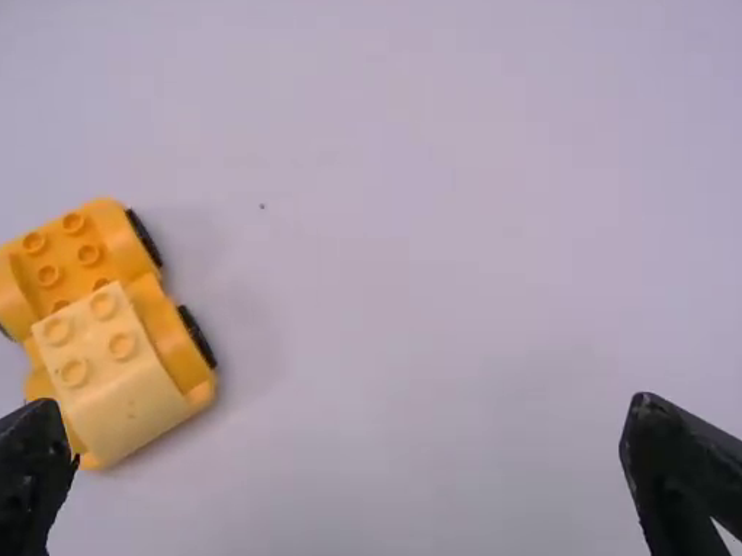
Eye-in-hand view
The paler yellow block located at (109, 375) sits on which side of the fingers, left or right? -> From what I can see, left.
Given the gripper's current pointing direction, how far ahead of the fingertips is the paler yellow block located at (109, 375)? -> Estimated 2.8 inches.
